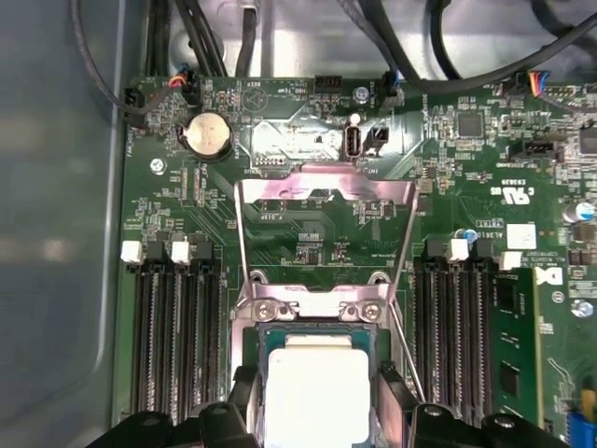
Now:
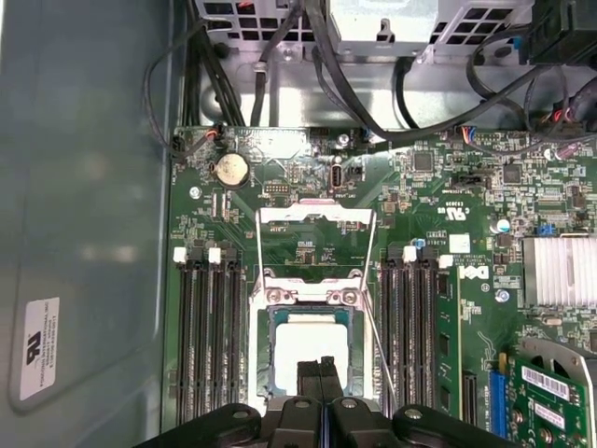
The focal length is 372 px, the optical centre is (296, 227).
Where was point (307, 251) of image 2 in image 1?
[311, 247]
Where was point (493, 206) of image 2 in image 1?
[567, 186]
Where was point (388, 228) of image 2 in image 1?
[423, 215]
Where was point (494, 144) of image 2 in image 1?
[567, 100]
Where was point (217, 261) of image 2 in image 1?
[185, 261]
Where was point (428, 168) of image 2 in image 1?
[477, 133]
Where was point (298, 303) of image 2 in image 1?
[300, 320]
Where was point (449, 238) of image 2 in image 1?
[506, 229]
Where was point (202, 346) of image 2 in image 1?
[166, 379]
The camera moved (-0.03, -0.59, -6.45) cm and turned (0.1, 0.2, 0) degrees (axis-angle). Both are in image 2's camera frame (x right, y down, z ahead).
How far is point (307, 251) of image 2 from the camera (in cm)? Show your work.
Same point in image 1: (311, 247)
Lens distortion: small
With the camera's turn undone = (311, 247) rotated by (-0.1, -0.2, 0) degrees = (310, 248)
Disparity in x = 310 - 307 = 3 px, too small to triangulate
Depth by eye ≈ 23.3 cm
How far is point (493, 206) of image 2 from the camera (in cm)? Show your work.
Same point in image 1: (567, 186)
Lens distortion: small
With the camera's turn undone = (567, 186) rotated by (-0.1, -0.2, 0) degrees = (565, 187)
Disparity in x = 565 - 493 = 72 px
Pixels from centre = 565 - 296 = 269 px
Depth = (focal length · move right - pixels from centre · move ahead) / disparity = (372 · (-0.03) - 269 · (-6.45)) / 72 = (-11.16 - (-1735.05)) / 72 = 1723.89 / 72 = 23.9 cm
